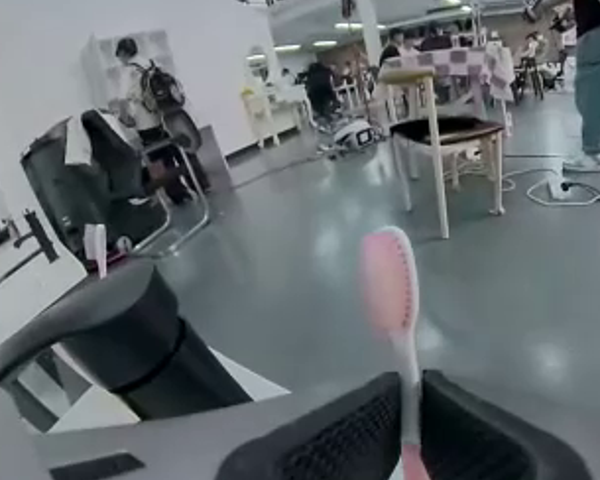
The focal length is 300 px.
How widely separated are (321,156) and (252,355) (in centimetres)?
242.0

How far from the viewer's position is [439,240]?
3.644 feet

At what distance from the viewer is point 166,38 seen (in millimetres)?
3263

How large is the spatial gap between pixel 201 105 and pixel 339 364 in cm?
391.3

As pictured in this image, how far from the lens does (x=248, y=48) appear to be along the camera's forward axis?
4.275 metres

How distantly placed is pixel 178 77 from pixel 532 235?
4.068 m

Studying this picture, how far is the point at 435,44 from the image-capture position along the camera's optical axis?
276.3 centimetres

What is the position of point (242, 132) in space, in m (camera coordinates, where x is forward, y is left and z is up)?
(4.383, 0.877, 1.527)

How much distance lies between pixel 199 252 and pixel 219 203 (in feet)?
2.855

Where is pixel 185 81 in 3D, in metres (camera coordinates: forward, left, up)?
(3.606, 1.518, 1.900)

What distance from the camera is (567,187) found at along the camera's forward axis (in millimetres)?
1011

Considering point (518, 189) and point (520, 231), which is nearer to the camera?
point (520, 231)

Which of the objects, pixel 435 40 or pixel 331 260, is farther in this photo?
pixel 435 40

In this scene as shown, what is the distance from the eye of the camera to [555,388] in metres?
0.465

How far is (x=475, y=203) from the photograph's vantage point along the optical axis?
125.3cm

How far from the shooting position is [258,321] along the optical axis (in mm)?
1123

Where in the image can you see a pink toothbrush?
(394,288)

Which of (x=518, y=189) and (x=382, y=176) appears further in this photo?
(x=382, y=176)
